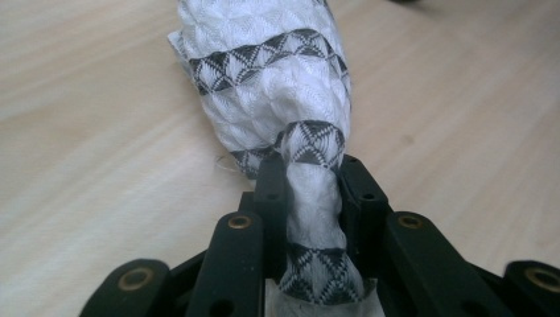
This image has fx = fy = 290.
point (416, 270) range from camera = 54 mm
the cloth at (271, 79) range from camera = 79 mm
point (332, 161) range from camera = 76 mm
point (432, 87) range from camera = 159 mm
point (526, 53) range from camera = 183 mm
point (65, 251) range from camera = 103 mm
